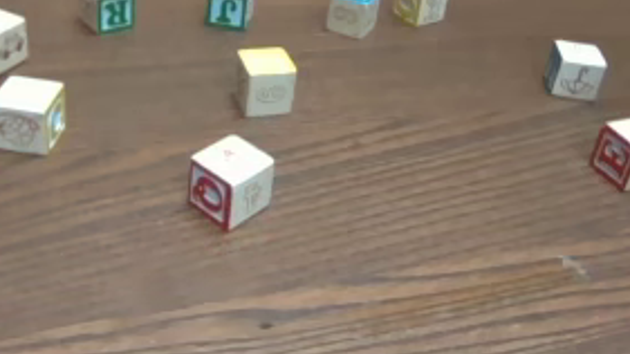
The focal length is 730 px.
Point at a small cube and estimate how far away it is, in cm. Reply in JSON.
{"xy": [234, 171], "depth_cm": 35.0}
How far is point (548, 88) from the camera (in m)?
0.515
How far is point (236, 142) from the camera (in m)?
0.370
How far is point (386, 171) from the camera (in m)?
0.414
